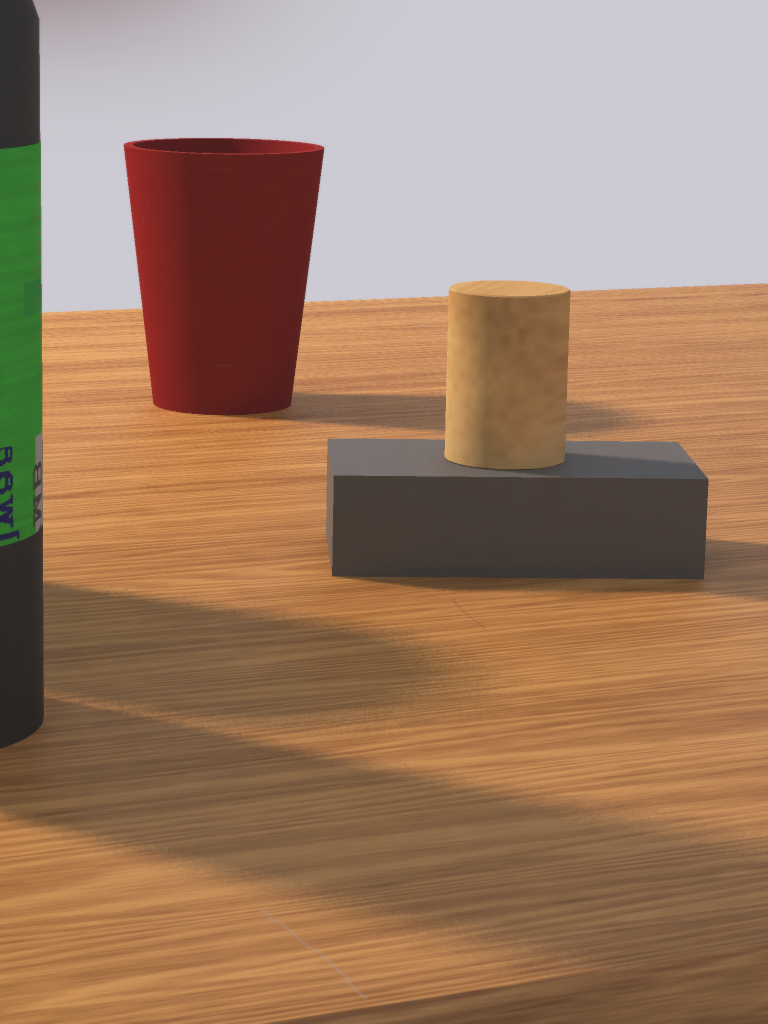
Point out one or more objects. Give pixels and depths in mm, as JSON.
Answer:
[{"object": "cylinder", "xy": [507, 374], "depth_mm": 669}, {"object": "block", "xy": [515, 513], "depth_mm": 669}]

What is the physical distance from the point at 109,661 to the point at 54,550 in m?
0.107

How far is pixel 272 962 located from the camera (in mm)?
421

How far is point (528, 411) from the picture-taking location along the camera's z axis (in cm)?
67.2

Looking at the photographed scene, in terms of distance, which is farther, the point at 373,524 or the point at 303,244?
the point at 303,244

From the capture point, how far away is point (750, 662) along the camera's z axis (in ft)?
1.965

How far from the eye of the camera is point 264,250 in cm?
87.1

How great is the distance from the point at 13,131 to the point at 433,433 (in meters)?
0.368

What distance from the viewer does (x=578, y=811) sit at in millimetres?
496

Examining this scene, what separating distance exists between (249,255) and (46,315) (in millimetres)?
247

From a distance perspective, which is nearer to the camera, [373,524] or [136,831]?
[136,831]

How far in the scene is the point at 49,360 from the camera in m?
0.987

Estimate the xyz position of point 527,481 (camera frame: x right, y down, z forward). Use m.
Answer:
(0.035, -0.007, 0.667)

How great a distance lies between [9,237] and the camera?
50.8cm

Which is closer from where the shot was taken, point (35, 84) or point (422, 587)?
point (35, 84)

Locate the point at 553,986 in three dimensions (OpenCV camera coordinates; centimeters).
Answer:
(2.6, 7.2, 41.6)

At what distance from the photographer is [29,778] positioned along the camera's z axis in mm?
508

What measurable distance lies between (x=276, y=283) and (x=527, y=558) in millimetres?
234
